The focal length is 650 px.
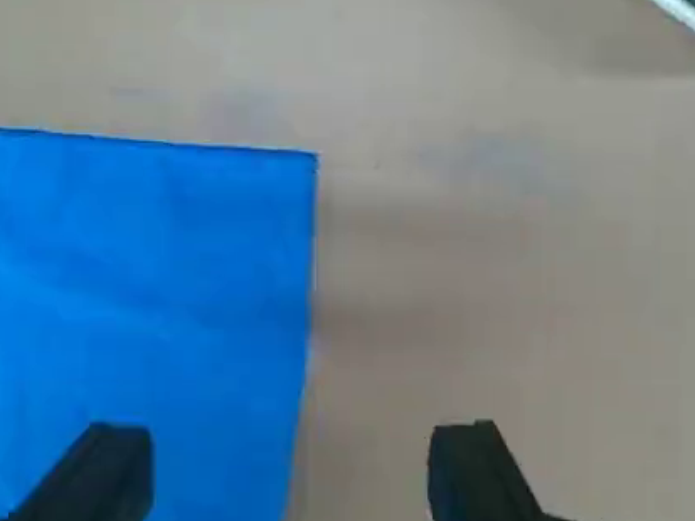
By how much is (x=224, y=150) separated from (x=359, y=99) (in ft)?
0.373

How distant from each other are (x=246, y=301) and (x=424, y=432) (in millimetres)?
194

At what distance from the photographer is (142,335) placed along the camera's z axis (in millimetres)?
539

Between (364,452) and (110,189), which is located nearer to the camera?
(110,189)

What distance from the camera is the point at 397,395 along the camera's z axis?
0.568 meters

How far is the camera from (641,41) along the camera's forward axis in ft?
1.672

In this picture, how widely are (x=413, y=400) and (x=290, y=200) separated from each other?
8.02 inches

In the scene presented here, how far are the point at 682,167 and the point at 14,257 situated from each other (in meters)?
0.550

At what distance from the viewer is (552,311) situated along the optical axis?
557 millimetres

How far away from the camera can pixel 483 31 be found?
502 mm

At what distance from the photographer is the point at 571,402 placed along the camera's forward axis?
0.576 meters

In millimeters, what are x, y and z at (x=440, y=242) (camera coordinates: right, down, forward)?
(76, -15, 539)

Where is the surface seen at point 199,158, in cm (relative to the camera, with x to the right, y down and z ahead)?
(-11.7, -8.1, 51.1)

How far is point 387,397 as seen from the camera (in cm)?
56.8

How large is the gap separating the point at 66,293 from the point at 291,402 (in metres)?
0.207

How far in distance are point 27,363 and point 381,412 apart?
301 mm

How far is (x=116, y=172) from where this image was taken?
0.510 m

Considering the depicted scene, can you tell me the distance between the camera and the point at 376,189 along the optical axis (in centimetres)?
52.6

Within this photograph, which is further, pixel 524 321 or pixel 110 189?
pixel 524 321

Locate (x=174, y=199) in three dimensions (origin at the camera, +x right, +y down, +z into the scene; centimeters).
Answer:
(-13.9, -4.9, 51.6)

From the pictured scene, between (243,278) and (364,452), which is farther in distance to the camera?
(364,452)
